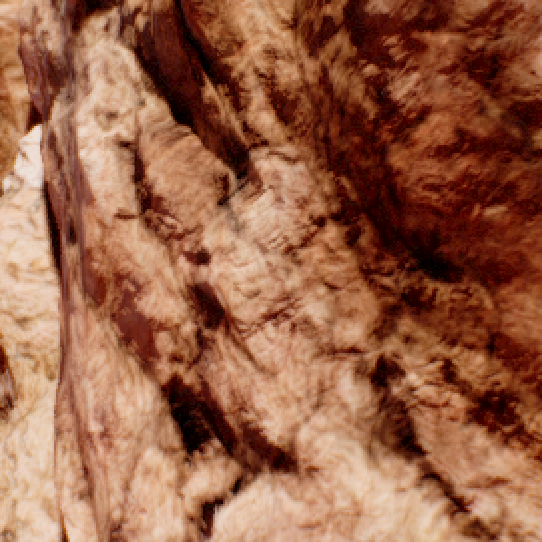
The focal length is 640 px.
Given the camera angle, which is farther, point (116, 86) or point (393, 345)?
point (116, 86)

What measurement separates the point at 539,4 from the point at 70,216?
406 cm

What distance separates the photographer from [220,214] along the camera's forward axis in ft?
11.4

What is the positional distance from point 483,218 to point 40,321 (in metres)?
5.22

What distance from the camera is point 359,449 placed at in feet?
10.0

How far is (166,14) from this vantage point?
377 cm

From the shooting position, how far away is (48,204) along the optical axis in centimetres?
691

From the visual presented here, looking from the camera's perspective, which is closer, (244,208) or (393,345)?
(393,345)

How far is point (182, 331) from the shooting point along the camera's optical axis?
3716mm

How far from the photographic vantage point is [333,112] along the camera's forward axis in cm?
277

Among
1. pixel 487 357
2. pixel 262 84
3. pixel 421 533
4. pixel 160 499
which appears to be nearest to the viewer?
pixel 487 357

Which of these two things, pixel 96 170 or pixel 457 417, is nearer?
pixel 457 417

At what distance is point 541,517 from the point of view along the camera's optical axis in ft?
9.21

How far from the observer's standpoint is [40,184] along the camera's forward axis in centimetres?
706

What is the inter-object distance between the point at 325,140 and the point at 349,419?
4.18 feet

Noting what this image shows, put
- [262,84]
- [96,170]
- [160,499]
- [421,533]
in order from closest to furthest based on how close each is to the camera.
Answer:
[421,533], [262,84], [160,499], [96,170]

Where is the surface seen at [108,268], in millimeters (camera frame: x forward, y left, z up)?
(4163, 1057, 43)

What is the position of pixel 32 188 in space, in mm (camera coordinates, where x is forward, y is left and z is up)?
(7035, 2678, 953)

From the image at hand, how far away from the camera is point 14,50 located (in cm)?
845

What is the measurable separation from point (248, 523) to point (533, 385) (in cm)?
148

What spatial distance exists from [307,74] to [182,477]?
7.39 ft

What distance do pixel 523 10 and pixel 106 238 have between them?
2.88 meters

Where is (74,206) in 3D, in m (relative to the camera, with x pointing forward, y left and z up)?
(4.95, 1.54, 0.53)
